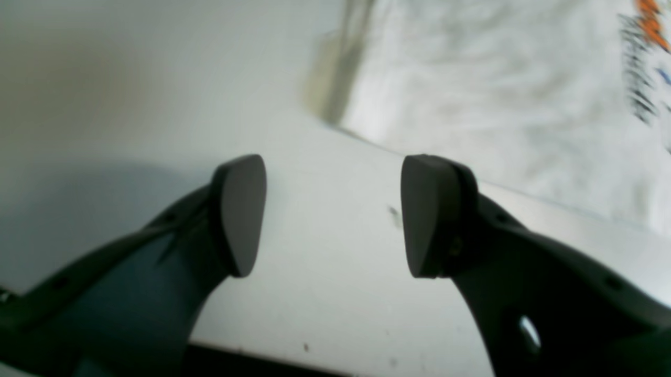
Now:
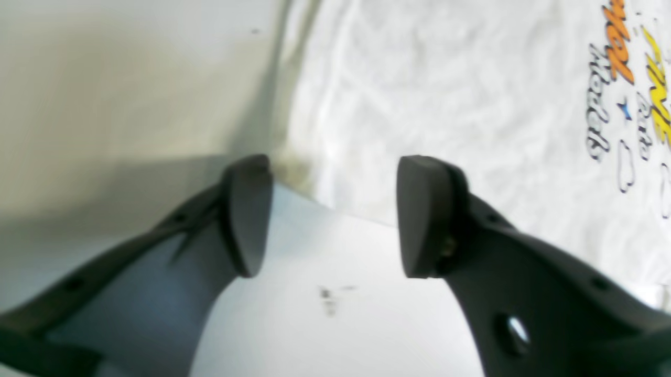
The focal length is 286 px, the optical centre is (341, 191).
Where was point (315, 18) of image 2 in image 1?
[368, 20]
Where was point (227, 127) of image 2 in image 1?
[315, 97]
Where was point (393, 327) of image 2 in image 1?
hidden
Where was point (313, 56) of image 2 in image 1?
[368, 46]
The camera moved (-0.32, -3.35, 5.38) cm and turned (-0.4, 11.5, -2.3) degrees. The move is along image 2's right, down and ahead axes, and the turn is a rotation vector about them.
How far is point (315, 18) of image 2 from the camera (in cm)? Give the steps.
Same point in image 1: (368, 20)
Lens distortion: small
With the camera's turn undone = (368, 20) rotated by (0.4, -11.5, 2.3) degrees = (317, 18)
Parallax in x = 317 - 315 = 2 px, too small to triangulate
Depth ≈ 12.1 cm
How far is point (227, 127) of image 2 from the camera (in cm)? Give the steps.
Same point in image 1: (315, 97)
Lens distortion: small
With the camera's turn undone = (315, 97) rotated by (0.4, -11.5, 2.3) degrees = (259, 89)
Parallax in y = 89 - 127 = -38 px
Pixels from centre = 89 - 191 = -102 px
Depth = (focal length × move down - pixels from centre × move ahead) / parallax = (286 × (-3.35) - (-102) × 5.38) / (-38) = (-958.1 - (-548.76)) / (-38) = -409.34 / (-38) = 10.8 cm
